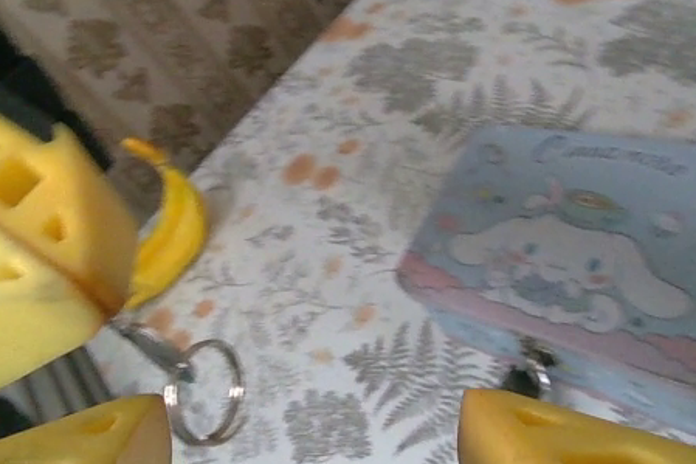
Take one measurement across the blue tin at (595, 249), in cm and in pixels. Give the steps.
Actual size ≈ 14.7 cm
Edges: (559, 387), (625, 137)
Size in the image = √((625 − 559)² + (387 − 137)²) = 259 px
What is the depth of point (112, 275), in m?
0.121
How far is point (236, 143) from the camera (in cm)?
69.4
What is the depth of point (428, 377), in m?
0.397
